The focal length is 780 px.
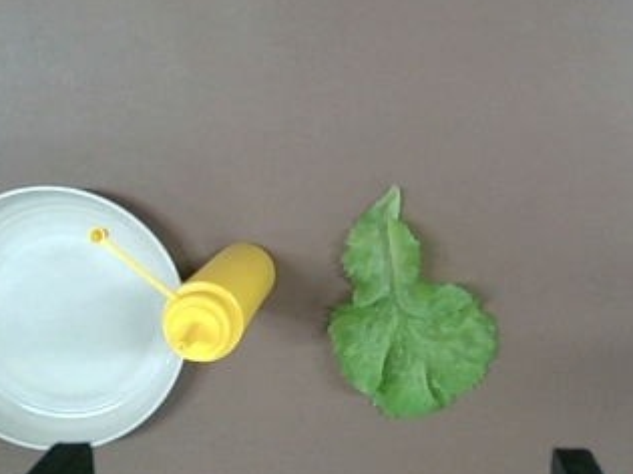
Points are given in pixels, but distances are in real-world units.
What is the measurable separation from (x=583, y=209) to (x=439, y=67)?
15.1 cm

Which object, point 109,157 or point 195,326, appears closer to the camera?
point 195,326

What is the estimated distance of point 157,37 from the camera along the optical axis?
57.3 centimetres

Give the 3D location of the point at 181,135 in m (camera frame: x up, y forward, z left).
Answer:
(0.076, 0.583, 0.099)

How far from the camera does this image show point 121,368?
1.999 feet

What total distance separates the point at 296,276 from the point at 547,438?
230mm

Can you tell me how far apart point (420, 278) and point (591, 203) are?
13.9 centimetres

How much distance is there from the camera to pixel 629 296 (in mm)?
572

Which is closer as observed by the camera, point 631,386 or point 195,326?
point 195,326

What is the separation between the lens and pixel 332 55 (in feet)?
1.849

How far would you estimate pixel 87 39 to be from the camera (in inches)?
22.75

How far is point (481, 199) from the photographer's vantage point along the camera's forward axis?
0.571 m

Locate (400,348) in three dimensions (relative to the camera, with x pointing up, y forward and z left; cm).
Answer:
(-8.2, 58.0, -6.3)

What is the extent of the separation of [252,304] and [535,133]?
0.241 metres

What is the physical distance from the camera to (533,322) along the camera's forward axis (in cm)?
58.2

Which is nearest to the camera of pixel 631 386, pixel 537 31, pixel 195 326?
pixel 195 326

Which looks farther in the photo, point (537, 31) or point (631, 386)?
point (631, 386)

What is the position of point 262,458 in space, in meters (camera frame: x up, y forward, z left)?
(-0.171, 0.619, 0.041)

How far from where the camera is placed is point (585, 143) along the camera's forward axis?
21.92 inches

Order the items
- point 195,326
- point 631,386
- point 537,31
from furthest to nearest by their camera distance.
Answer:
1. point 631,386
2. point 537,31
3. point 195,326

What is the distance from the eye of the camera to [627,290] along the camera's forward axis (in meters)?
0.571

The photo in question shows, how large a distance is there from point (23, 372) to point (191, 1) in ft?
1.012

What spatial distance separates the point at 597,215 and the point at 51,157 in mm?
410
